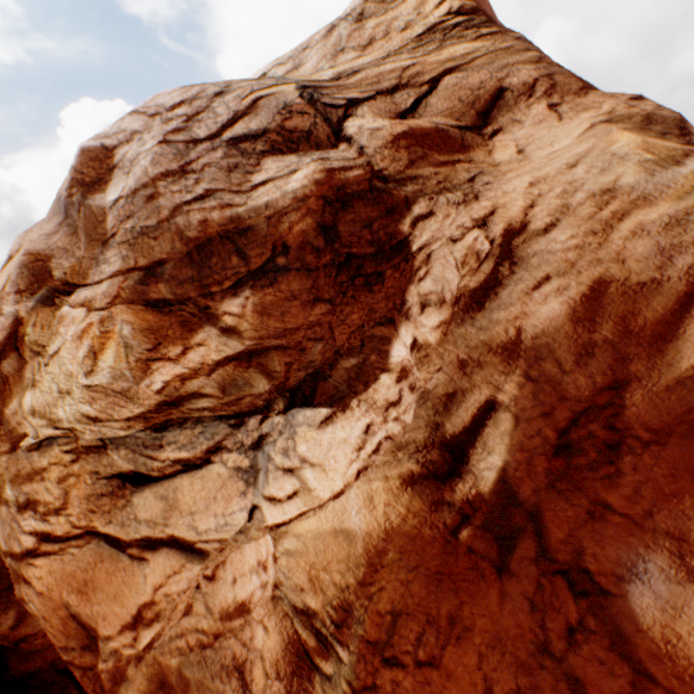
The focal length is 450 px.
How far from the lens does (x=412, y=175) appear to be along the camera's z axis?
10391 millimetres

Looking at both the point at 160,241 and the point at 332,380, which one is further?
the point at 160,241

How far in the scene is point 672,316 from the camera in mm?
6590

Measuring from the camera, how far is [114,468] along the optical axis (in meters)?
10.1

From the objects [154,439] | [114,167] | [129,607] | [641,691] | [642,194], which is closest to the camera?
[641,691]

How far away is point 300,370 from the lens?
9.96m

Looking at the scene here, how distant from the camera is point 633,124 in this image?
9.85 m

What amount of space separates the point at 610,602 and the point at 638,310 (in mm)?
4586

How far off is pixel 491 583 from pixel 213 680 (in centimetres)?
509

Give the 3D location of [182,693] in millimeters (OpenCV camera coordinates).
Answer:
(-2955, 6311, 8127)

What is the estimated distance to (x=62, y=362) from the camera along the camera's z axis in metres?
12.0

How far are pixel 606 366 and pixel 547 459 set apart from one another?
178 cm

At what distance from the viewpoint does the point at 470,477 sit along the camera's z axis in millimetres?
7332

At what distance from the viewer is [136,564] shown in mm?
9148

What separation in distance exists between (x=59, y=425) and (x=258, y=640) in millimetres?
7131

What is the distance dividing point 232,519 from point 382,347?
4.41 m

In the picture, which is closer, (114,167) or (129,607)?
(129,607)

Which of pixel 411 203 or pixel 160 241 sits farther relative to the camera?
pixel 160 241

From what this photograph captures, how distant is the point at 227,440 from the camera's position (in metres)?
9.66

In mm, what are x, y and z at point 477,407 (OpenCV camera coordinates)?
(2329, 1078, 7730)

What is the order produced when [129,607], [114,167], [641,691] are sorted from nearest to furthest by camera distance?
[641,691] → [129,607] → [114,167]

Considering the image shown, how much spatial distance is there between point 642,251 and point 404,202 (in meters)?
4.92

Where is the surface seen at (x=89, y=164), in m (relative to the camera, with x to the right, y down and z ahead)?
(-7.37, -5.22, 13.98)
